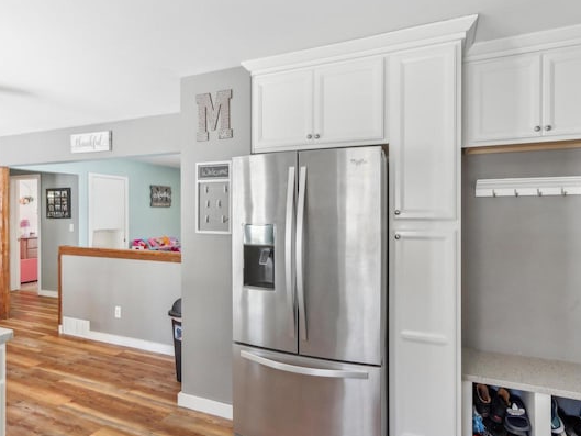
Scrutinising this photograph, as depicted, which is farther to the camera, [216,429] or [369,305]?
[216,429]

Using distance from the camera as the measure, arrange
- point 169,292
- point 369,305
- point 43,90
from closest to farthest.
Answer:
point 369,305 < point 43,90 < point 169,292

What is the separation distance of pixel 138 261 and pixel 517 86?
3.83m

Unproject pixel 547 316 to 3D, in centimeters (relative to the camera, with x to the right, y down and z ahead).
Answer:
(160, 61, 211)

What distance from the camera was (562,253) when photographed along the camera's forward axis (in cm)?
208

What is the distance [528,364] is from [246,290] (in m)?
1.75

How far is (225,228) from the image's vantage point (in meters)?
2.52

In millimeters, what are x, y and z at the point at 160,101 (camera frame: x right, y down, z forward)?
(-1177, -1067, 3286)

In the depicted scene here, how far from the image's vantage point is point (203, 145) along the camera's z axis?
261cm

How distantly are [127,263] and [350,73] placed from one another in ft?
10.7

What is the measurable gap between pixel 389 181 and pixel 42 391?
325 centimetres

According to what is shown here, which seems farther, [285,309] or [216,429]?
[216,429]

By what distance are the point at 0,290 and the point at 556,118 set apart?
635cm

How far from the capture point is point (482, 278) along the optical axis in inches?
88.9

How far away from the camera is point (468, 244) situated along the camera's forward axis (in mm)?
2286

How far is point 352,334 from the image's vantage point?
188cm

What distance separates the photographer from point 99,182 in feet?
21.1

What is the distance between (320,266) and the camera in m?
1.94

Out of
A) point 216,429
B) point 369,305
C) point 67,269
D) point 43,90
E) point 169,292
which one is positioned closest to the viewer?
point 369,305

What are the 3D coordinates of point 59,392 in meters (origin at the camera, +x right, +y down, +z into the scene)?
(-1.88, 1.43, 3.02)

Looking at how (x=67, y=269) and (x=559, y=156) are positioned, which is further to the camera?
(x=67, y=269)

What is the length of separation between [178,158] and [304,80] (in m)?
5.06

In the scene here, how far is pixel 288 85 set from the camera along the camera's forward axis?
2.23 meters
